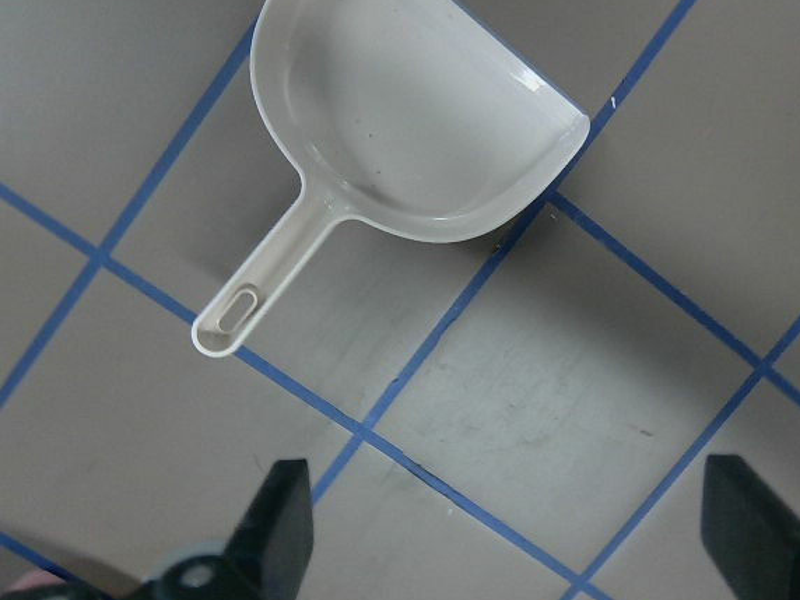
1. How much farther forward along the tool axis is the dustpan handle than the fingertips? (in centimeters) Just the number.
26.5
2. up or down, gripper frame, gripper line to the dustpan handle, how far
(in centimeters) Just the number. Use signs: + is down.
-0.5
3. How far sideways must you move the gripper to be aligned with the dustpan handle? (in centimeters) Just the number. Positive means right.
-14.1
